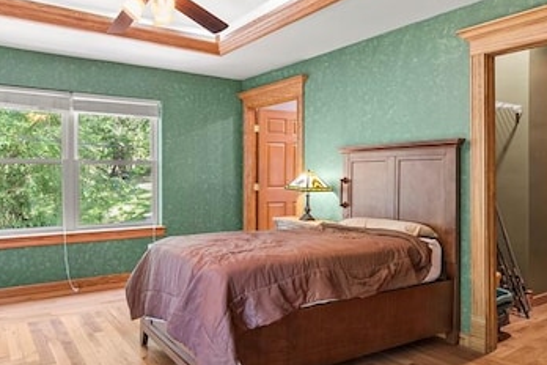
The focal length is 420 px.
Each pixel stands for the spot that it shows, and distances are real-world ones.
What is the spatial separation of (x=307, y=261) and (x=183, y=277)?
0.70 m

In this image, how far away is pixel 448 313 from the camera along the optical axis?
3.29 m

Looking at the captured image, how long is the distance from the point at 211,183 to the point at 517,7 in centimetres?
336

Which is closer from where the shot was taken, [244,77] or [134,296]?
[134,296]

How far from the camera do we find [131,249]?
176 inches

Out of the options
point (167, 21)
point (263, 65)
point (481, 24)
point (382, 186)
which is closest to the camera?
point (167, 21)

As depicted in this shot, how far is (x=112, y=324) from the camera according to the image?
3.24 m

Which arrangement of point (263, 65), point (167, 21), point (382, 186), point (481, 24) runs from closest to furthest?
point (167, 21) → point (481, 24) → point (382, 186) → point (263, 65)

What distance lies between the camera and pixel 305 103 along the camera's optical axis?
14.9ft

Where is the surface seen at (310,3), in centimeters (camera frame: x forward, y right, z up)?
(313, 24, 130)

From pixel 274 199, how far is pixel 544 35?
3.35 meters

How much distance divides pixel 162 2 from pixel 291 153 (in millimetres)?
3659

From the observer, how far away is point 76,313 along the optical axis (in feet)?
11.3

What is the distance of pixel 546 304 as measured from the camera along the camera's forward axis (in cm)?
436

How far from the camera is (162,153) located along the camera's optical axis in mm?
4682

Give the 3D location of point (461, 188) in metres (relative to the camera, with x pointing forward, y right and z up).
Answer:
(3.28, 1.30, -0.03)

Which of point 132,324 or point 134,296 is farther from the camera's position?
point 132,324

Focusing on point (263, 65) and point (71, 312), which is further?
point (263, 65)

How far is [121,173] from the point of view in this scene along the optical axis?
4.46 metres

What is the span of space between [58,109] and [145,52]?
3.43 ft

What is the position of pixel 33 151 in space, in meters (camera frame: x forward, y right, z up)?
(3.89, -2.40, 0.31)

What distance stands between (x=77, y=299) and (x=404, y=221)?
9.88 feet

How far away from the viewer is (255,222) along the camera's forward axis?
5.37 metres
